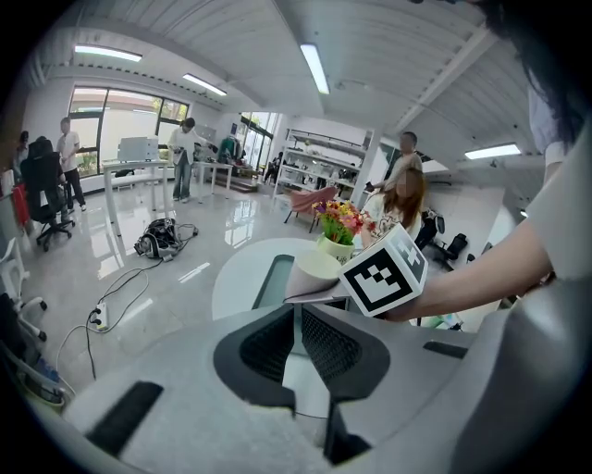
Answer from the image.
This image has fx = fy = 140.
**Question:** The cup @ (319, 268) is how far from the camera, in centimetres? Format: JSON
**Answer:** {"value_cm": 21.1}

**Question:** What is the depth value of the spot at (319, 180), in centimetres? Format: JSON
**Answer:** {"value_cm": 350.8}

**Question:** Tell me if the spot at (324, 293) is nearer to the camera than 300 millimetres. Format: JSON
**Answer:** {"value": true}

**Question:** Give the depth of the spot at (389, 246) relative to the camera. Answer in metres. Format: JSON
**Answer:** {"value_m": 0.113}

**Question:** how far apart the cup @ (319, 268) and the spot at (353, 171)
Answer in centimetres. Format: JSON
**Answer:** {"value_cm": 365.1}

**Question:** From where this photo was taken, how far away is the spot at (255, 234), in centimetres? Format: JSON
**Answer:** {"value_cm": 187.2}

